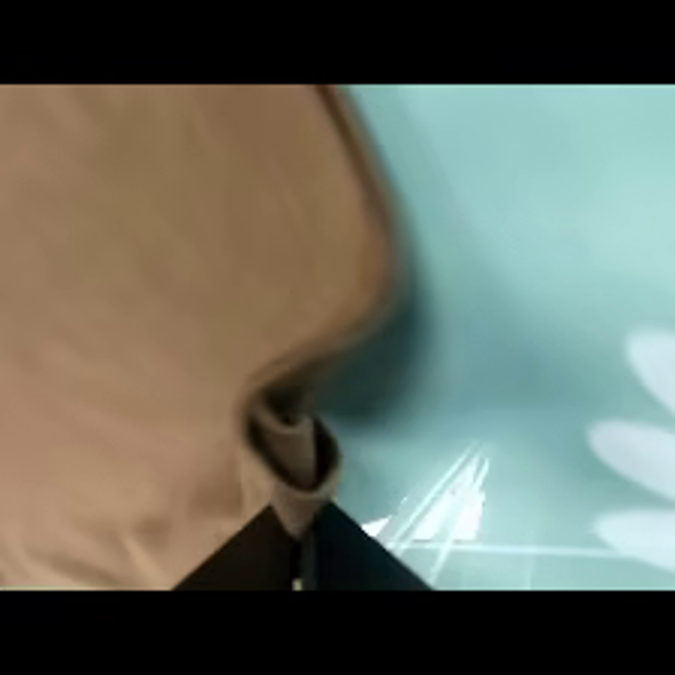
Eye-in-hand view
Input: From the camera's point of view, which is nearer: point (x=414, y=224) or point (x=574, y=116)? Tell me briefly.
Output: That would be point (x=574, y=116).
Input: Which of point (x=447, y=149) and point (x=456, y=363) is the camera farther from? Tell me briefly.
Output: The more distant is point (x=456, y=363).
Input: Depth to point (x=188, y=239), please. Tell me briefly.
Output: Looks like 7.2 inches.
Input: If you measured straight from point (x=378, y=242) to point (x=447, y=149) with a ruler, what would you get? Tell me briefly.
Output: I'd say 1.0 inches.
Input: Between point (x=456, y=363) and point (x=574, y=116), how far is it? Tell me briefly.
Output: Close to 2.3 inches.
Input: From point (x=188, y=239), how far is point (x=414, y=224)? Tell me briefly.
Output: Estimated: 2.6 inches.
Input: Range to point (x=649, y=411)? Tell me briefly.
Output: Maybe 5.3 inches.
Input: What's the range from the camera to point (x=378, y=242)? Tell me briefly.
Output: The depth is 6.0 inches.
